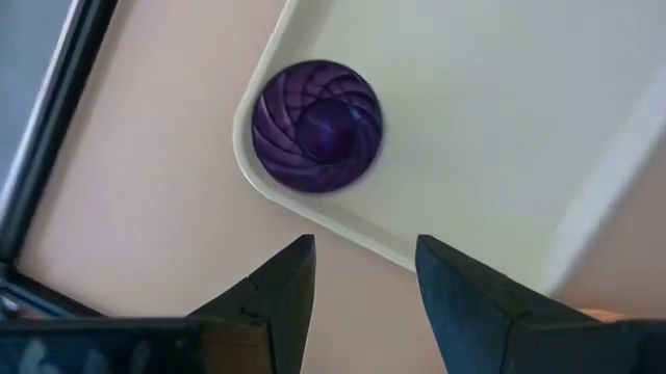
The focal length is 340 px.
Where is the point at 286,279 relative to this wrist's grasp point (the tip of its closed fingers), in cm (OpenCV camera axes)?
(-2.1, 0.0, -3.7)

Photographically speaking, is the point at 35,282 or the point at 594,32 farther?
the point at 35,282

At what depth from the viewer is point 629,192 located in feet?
1.113

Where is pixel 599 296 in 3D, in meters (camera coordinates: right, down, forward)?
(0.274, 0.111, 0.346)

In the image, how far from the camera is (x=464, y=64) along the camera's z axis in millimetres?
314

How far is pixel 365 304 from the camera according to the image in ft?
1.117

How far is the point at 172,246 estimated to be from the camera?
1.123ft

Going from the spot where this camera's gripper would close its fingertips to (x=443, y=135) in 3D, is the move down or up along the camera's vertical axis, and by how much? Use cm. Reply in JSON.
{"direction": "up", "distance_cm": 7.1}

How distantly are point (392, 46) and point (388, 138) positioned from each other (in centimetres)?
8.6

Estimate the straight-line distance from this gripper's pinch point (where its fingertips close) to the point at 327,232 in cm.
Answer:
22.8

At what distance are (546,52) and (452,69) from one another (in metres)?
0.093

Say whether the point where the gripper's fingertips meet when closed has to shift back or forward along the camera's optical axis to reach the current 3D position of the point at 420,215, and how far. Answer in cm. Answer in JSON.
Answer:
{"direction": "forward", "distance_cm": 22.0}

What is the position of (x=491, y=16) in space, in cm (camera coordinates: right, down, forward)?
(14.7, -16.5, 31.5)

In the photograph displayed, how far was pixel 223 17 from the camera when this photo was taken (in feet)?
1.046

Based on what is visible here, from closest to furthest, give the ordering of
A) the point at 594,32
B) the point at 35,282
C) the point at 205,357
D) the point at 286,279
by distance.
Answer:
the point at 205,357
the point at 286,279
the point at 594,32
the point at 35,282

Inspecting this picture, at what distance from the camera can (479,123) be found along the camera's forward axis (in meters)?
0.319

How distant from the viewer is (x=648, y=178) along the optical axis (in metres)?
0.340

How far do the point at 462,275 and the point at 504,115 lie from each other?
291 millimetres

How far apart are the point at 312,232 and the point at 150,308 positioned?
19.2 cm

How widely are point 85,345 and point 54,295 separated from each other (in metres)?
0.442

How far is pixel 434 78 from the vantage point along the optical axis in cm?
31.5

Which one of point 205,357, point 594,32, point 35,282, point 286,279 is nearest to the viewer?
point 205,357

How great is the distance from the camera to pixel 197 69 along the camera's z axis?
12.70 inches

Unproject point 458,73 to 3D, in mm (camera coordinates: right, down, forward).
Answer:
(115, -110, 314)

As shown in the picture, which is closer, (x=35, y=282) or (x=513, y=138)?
(x=513, y=138)

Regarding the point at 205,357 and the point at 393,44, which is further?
the point at 393,44

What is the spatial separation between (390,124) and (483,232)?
14.2 centimetres
